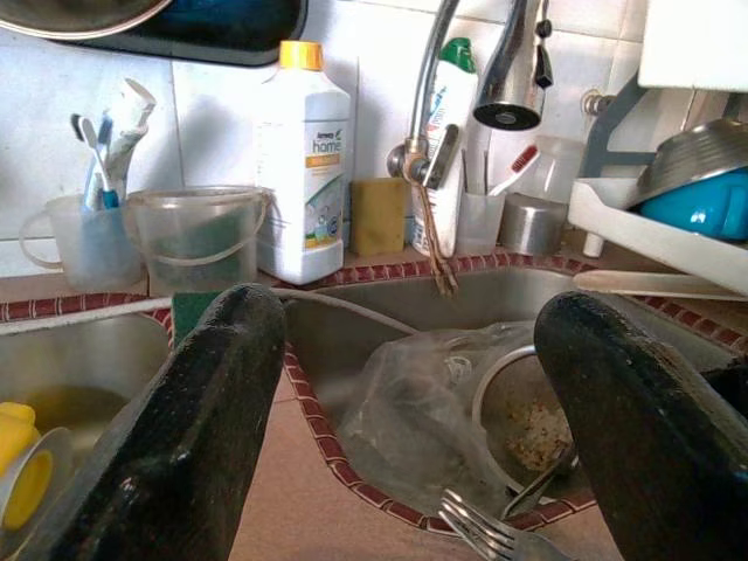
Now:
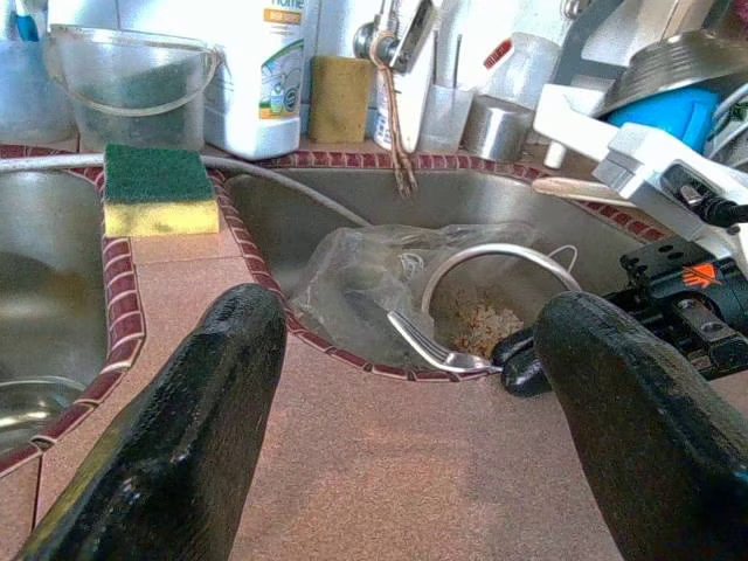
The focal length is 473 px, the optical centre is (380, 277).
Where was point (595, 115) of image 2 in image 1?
[629, 204]
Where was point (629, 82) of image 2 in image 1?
[660, 172]
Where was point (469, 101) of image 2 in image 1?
[501, 203]
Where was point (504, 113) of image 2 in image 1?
[537, 211]
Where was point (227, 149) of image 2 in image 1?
[278, 275]
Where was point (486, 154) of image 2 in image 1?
[524, 250]
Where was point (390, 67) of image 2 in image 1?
[423, 185]
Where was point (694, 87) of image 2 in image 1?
[729, 173]
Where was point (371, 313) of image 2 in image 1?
[422, 424]
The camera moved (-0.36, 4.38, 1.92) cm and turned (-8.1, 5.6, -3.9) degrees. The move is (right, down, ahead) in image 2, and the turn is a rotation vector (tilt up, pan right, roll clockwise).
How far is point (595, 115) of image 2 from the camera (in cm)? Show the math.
In image 1: (629, 204)
Lens distortion: small
Without the rotation = (629, 204) rotated by (8.1, -5.6, 3.9) degrees = (585, 154)
Shift in y = 154 - 115 = 39 px
Pixels from centre = 154 - 277 = -123 px
Depth = (focal length * move down - pixels from centre * move ahead) / shift = (473 * 4.38 - (-123) * 1.92) / 39 = (2071.74 - (-236.16)) / 39 = 2307.9 / 39 = 59.2 cm
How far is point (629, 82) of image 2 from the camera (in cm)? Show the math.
In image 1: (660, 172)
Lens distortion: small
Without the rotation = (660, 172) rotated by (8.1, -5.6, 3.9) degrees = (619, 125)
Shift in y = 125 - 82 = 43 px
Pixels from centre = 125 - 277 = -152 px
Depth = (focal length * move down - pixels from centre * move ahead) / shift = (473 * 4.38 - (-152) * 1.92) / 43 = (2071.74 - (-291.84)) / 43 = 2363.58 / 43 = 55.0 cm
